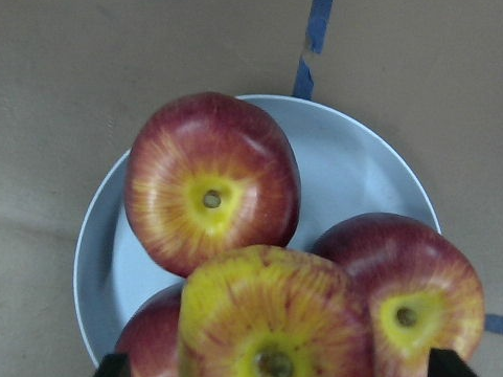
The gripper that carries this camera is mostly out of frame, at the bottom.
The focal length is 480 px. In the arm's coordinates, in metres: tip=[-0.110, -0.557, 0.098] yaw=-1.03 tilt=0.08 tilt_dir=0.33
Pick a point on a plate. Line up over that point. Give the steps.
Plate: at (352, 154)
Going straight down, the gripper lands at: (277, 365)
Error right in the picture: about 0.045 m
Error up in the picture: about 0.073 m
Picture right, in the arm's axes = (cos(yaw), sin(yaw)) = (cos(-1.03), sin(-1.03)) = (0.515, -0.857)
Picture up, in the arm's axes = (-sin(yaw), cos(yaw)) = (0.857, 0.515)
Move = error right * picture right + error up * picture up = 0.045 * (0.515, -0.857) + 0.073 * (0.857, 0.515) = (0.086, -0.001) m
Goal = tip + move = (-0.110, -0.557) + (0.086, -0.001) = (-0.024, -0.558) m
Distance to move = sqrt(0.086^2 + (-0.001)^2) = 0.086 m
Lined up already (within 0.02 m)? 0.086 >= 0.02, so no
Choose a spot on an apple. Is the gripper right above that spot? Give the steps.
Apple: at (269, 344)
Going straight down, the gripper lands at: (277, 365)
Error right in the picture: about -0.004 m
Error up in the picture: about 0.018 m
Picture right, in the arm's axes = (cos(yaw), sin(yaw)) = (cos(-1.03), sin(-1.03)) = (0.515, -0.857)
Picture up, in the arm's axes = (-sin(yaw), cos(yaw)) = (0.857, 0.515)
Move = error right * picture right + error up * picture up = -0.004 * (0.515, -0.857) + 0.018 * (0.857, 0.515) = (0.013, 0.013) m
Goal = tip + move = (-0.110, -0.557) + (0.013, 0.013) = (-0.097, -0.544) m
Distance to move = sqrt(0.013^2 + 0.013^2) = 0.018 m
Lined up (within 0.02 m)? 0.018 < 0.02, so yes
